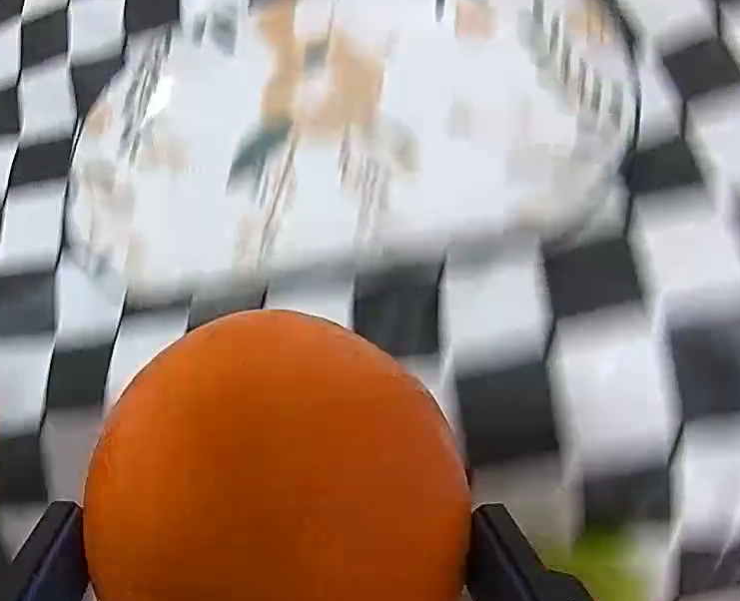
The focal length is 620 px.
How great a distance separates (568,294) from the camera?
19.4 cm

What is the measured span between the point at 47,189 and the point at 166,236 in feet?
0.340

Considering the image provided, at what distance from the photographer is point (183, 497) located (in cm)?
8.7

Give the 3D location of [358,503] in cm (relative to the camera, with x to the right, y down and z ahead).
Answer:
(-0.1, 3.1, 9.2)

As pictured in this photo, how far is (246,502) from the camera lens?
3.43 inches

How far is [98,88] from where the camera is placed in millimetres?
312

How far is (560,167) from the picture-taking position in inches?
7.87

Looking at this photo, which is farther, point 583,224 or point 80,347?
point 80,347

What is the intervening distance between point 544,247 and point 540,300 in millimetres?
18

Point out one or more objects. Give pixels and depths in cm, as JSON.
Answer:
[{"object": "brighter orange", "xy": [278, 520], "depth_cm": 8.7}]

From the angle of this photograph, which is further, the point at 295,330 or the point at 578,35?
the point at 578,35

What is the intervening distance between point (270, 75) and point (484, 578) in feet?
0.763

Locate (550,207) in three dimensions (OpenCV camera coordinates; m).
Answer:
(0.061, -0.032, 0.200)

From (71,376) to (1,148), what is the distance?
0.160 m

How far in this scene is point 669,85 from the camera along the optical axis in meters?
0.176

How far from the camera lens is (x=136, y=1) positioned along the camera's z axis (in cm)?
32.9

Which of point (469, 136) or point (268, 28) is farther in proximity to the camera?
point (268, 28)

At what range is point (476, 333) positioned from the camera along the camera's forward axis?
0.205 m
